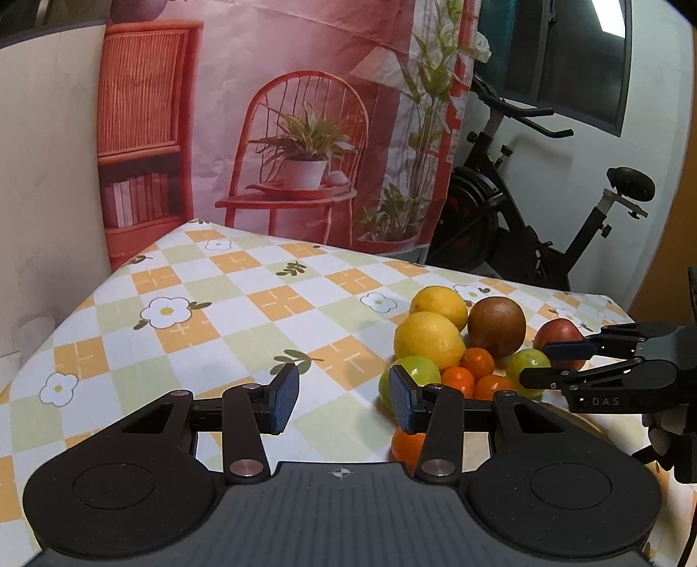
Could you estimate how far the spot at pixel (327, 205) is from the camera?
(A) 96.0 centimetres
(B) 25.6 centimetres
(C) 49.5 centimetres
(A)
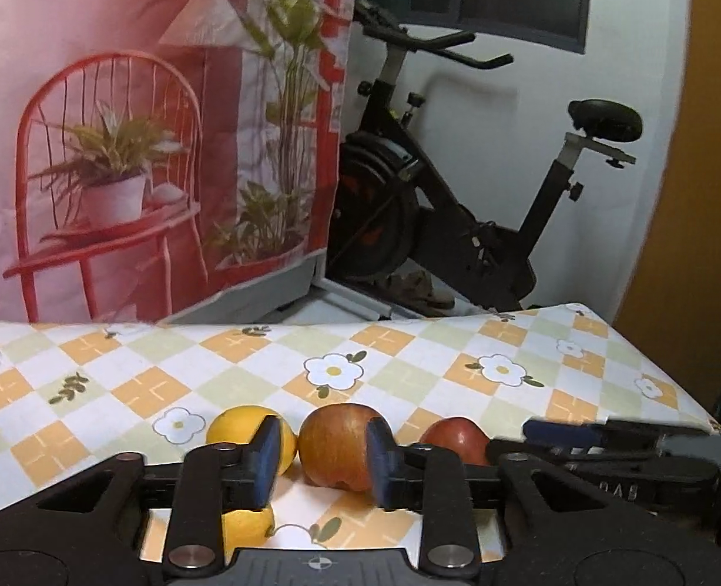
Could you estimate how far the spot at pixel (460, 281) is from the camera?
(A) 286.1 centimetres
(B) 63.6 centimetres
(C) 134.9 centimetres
(C)
